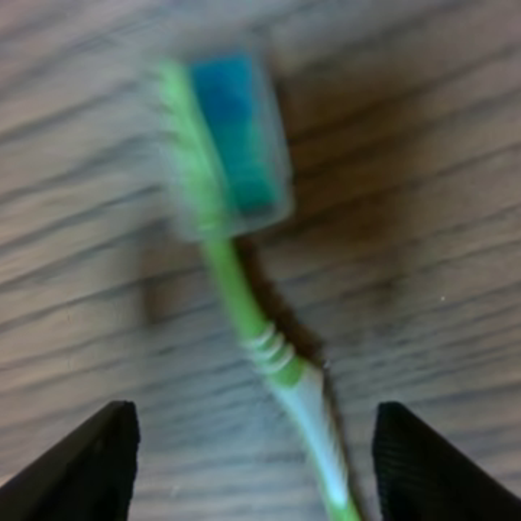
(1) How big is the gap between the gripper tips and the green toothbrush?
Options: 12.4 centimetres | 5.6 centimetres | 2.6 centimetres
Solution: 5.6 centimetres
